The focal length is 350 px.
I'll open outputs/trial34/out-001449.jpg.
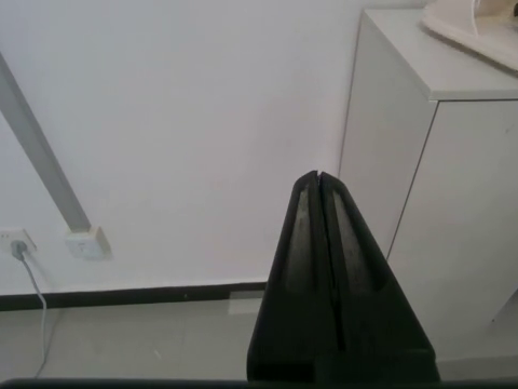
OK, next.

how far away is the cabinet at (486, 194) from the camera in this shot It's 38.9 centimetres away.
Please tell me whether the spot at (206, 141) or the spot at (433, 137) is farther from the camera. The spot at (206, 141).
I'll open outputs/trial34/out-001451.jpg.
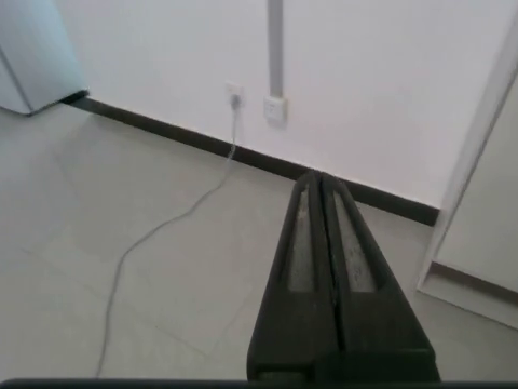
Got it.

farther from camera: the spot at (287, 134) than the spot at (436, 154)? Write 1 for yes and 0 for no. 1
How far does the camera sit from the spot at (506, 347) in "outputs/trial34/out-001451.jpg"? 80.3 centimetres, roughly.
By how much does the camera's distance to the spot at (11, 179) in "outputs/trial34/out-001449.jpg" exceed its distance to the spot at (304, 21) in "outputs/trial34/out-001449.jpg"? The spot at (11, 179) in "outputs/trial34/out-001449.jpg" sits 20.6 centimetres further back.
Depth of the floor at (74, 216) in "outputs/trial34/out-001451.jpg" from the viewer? 125.7 centimetres.
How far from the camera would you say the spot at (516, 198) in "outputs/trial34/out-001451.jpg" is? Roughly 64.0 centimetres from the viewpoint.
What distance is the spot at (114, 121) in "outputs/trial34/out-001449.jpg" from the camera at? Maybe 66.1 centimetres.
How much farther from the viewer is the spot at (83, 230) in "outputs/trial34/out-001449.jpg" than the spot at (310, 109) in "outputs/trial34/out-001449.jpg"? 18.8 centimetres more distance.
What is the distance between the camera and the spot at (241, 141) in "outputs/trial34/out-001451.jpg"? 135.3 centimetres or so.
